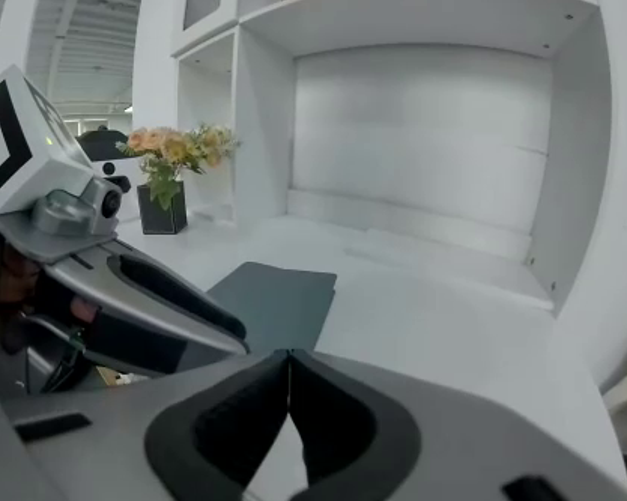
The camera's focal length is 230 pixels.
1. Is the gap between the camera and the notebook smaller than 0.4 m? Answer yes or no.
yes
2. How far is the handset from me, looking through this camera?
I can't spot any handset.
